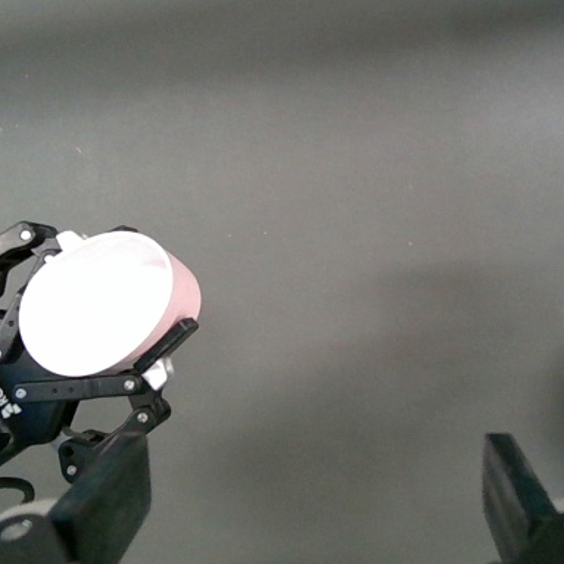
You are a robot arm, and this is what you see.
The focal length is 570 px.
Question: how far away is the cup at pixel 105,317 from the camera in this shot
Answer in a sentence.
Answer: The depth is 31.4 cm.

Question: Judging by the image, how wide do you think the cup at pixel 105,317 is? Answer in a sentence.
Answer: That'd be about 9.8 cm.

